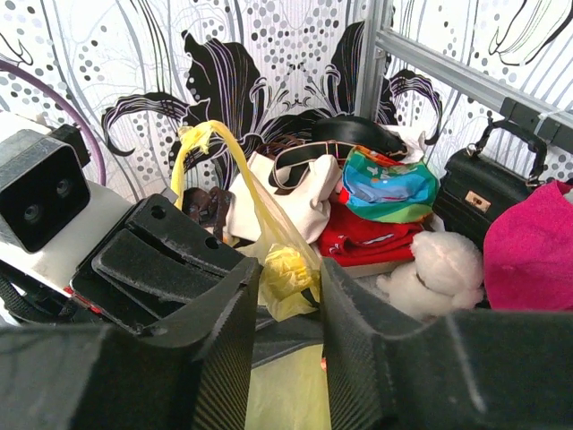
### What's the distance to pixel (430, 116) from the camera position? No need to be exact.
28 inches

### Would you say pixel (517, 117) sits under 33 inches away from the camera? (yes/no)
Yes

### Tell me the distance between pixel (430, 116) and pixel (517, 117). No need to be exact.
9 inches

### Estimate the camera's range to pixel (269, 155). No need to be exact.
34 inches

